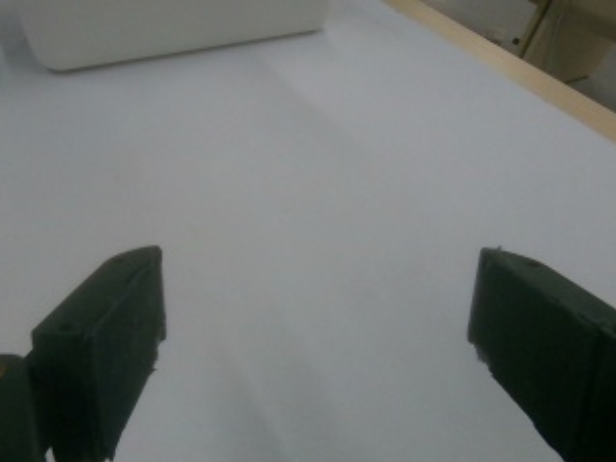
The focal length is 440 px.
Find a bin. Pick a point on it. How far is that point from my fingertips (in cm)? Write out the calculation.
Where the fingertips would meet: pixel (311, 268), depth ≈ 11.2 cm
Bin: pixel (173, 31), depth ≈ 35.4 cm
Ahead = object depth - fingertip depth = 35.4 - 11.2 = 24.2 cm
Right of the fingertips ≈ -9.2 cm
Down from the fingertips ≈ -17.7 cm
Distance = √(ahead² + right² + down²) = √(24.2² + (-9.2)² + (-17.7)²) = 31.4 cm
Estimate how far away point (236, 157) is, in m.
0.292
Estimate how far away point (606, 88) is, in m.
1.902
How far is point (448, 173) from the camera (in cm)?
30.2
